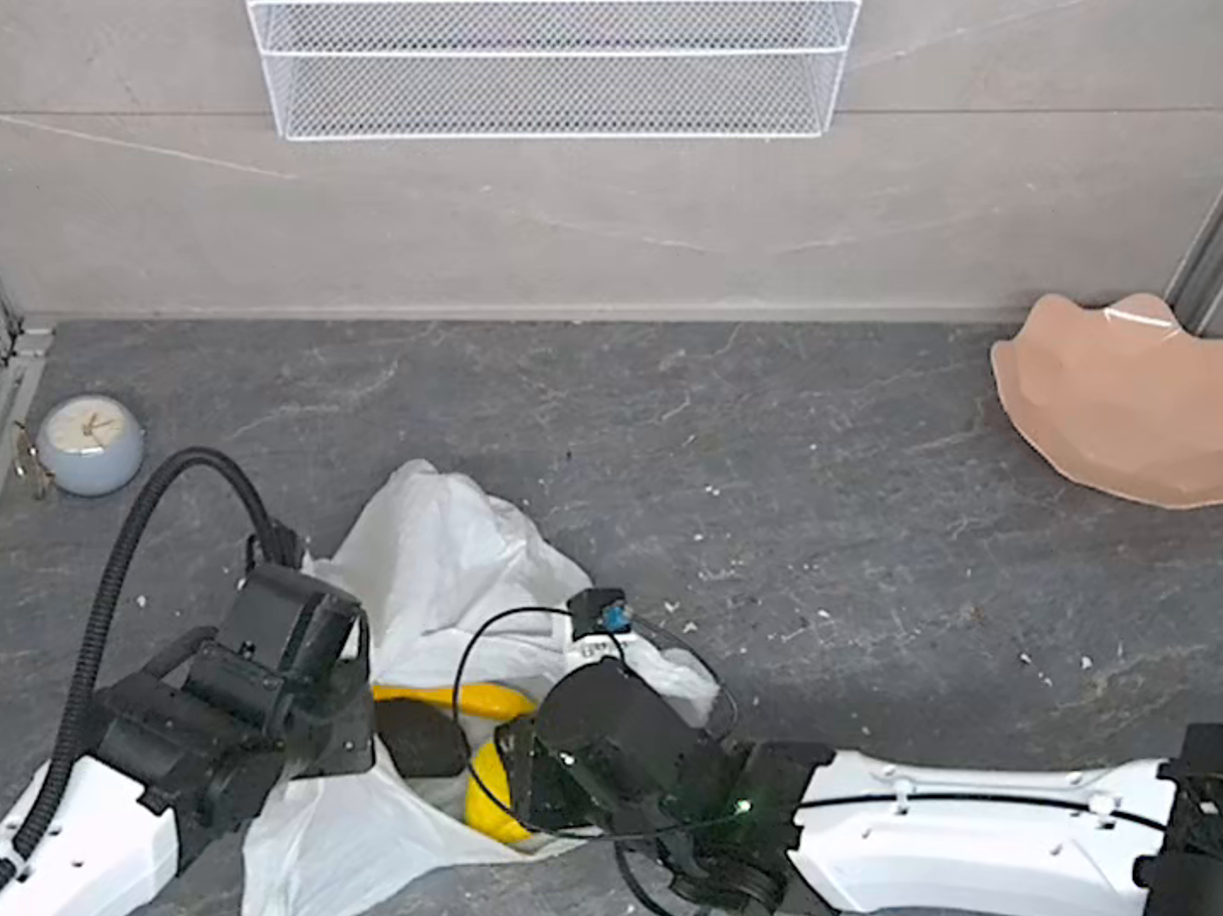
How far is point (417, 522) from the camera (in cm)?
88.1
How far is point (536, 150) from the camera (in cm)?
111.6
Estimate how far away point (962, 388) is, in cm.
117.5
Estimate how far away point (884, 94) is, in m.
1.076
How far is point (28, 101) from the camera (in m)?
1.081
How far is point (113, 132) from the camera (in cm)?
109.9
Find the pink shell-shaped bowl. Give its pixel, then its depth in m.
(1145, 408), 1.141 m
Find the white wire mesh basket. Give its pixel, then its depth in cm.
(759, 40), 89.6 cm
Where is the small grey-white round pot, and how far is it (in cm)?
(84, 442), 108.1 cm
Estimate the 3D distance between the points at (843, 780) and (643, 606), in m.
0.421
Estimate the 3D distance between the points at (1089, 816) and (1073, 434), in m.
0.691
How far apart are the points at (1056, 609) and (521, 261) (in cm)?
56.9
